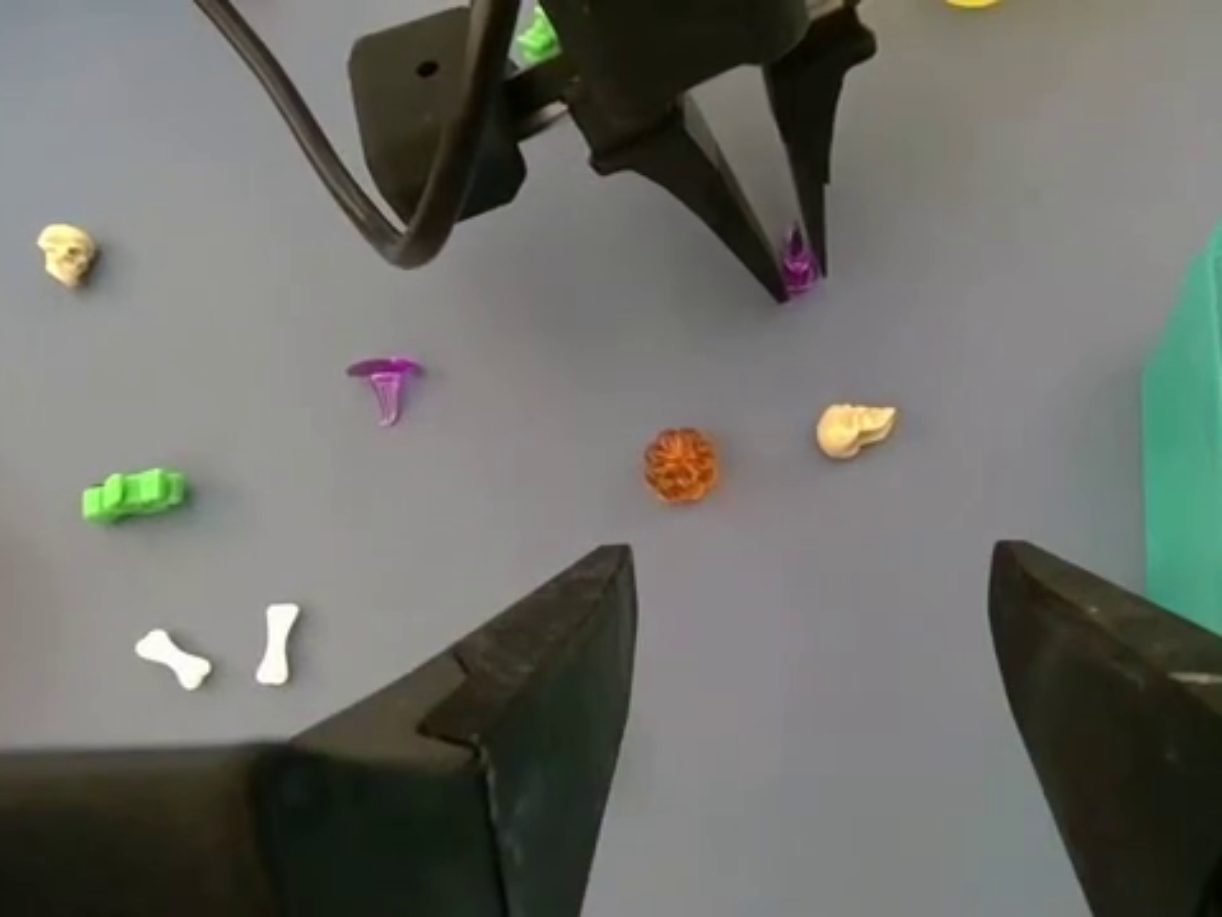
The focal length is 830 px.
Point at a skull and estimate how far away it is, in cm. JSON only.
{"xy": [67, 245], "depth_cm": 30.8}
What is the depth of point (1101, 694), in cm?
8.0
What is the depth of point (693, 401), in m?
0.273
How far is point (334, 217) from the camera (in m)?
0.312
